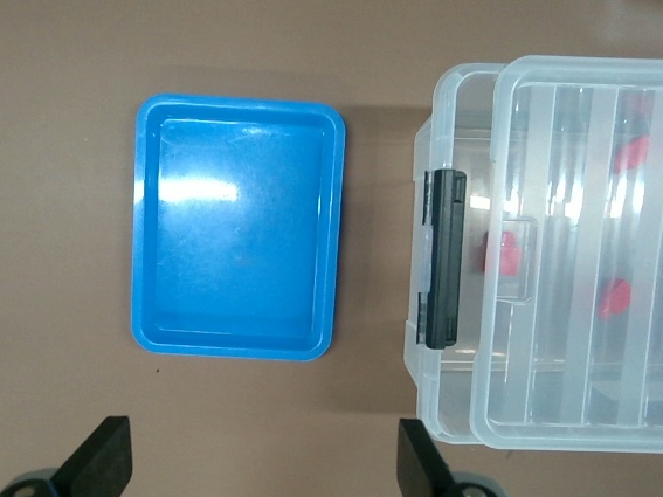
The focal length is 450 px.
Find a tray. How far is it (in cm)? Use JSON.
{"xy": [236, 228], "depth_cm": 60.5}
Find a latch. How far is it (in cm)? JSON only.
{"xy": [443, 257], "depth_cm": 44.4}
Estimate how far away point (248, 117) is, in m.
0.58
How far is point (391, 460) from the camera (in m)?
0.64
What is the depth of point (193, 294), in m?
0.61
